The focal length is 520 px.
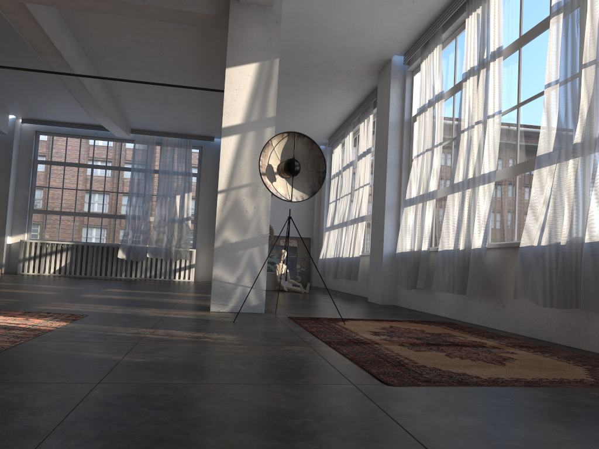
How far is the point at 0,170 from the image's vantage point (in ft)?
42.8

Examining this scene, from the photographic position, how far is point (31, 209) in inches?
530

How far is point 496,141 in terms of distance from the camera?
5377mm

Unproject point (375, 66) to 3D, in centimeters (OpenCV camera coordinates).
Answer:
(91, -286, 876)

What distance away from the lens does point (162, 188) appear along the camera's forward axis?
13934mm

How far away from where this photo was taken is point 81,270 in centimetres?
1336

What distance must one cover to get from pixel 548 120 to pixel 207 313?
3.72 metres

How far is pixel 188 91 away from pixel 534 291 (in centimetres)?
842

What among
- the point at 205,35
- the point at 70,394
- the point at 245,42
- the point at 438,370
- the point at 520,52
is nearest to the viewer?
the point at 70,394

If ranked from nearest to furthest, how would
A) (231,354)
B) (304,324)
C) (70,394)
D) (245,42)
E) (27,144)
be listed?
(70,394) < (231,354) < (304,324) < (245,42) < (27,144)

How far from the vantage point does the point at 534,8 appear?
513 cm

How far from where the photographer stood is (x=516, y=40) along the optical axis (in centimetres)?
541

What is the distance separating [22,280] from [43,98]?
4.29 m

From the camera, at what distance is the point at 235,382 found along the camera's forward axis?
7.57 ft

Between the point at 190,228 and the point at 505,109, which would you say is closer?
the point at 505,109

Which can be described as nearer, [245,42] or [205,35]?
[245,42]

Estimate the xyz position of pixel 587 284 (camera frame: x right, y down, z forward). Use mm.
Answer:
(1893, 347, 3693)

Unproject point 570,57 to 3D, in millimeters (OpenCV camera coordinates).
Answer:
(2077, -1488, 4321)

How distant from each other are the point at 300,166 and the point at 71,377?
3469mm

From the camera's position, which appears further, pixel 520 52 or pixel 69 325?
pixel 520 52

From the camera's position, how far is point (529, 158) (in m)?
5.07

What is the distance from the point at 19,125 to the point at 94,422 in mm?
14224

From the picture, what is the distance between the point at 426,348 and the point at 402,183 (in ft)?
16.2
